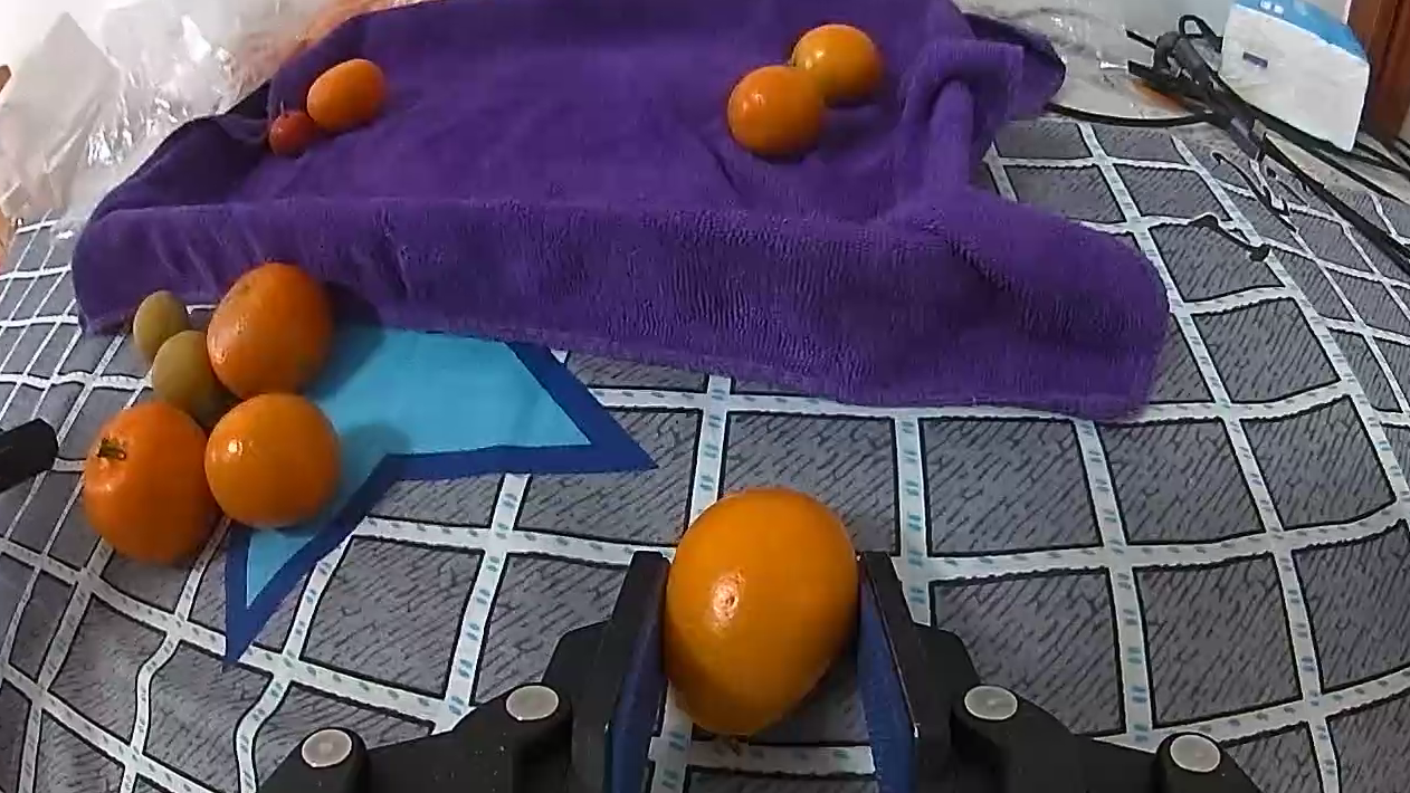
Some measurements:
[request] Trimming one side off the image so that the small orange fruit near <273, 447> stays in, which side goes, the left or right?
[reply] right
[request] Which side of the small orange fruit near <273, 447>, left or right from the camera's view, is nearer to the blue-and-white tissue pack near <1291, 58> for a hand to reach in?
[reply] right
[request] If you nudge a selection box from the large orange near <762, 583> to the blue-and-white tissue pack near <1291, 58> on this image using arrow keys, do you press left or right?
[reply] right
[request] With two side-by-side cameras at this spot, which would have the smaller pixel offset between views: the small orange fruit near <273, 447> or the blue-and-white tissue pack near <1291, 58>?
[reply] the blue-and-white tissue pack
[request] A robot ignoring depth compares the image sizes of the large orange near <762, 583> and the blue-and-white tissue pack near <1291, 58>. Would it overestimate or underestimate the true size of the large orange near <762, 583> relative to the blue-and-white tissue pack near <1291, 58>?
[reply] overestimate
